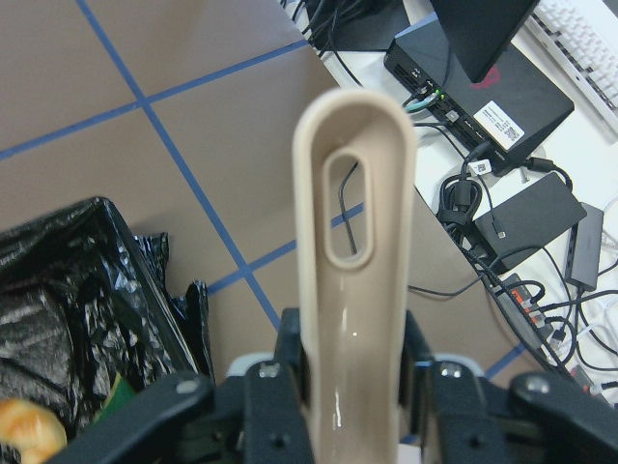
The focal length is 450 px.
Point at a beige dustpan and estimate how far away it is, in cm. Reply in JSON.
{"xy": [352, 297], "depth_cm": 15.2}
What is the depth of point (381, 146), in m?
0.132
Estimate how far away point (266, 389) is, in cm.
10.0
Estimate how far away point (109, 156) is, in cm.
52.8
